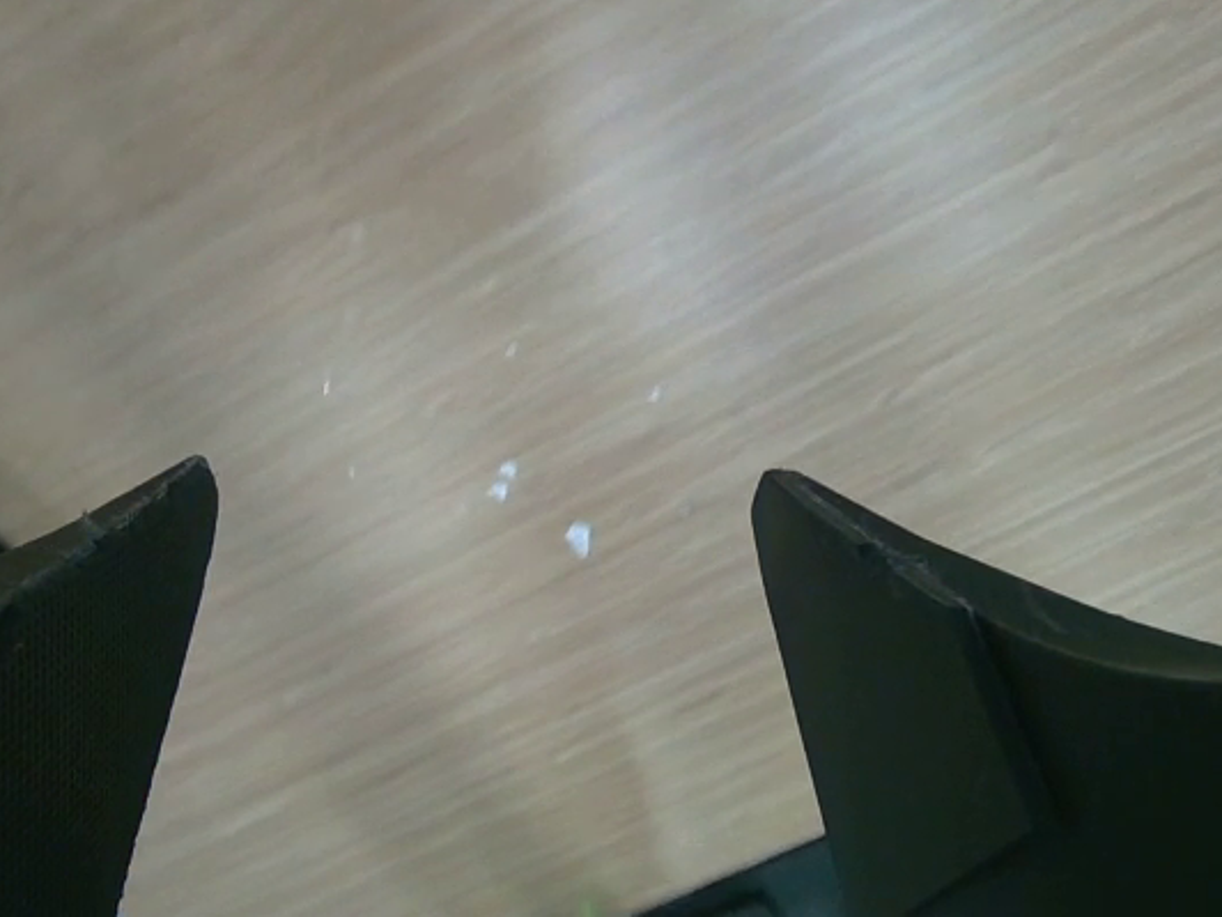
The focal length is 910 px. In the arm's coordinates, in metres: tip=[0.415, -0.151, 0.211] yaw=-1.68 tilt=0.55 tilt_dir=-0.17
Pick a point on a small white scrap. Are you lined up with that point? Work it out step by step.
Small white scrap: pixel (579, 536)
Spot straight below the gripper: (474, 252)
Gap right in the image ≈ 0.044 m
Gap up in the image ≈ -0.122 m
Image right, in the arm's axes = (cos(yaw), sin(yaw)) = (cos(-1.68), sin(-1.68)) = (-0.109, -0.994)
Image up, in the arm's axes = (-sin(yaw), cos(yaw)) = (0.994, -0.109)
Move = gap right · image right + gap up · image up = 0.044 · (-0.109, -0.994) + (-0.122) · (0.994, -0.109) = (-0.126, -0.030) m
New position = tip + move = (0.415, -0.151) + (-0.126, -0.030) = (0.289, -0.181) m
Length of the move = √((-0.126)² + (-0.030)²) = 0.130 m
Lined up (within 0.02 m)? 0.130 ≥ 0.02, so no
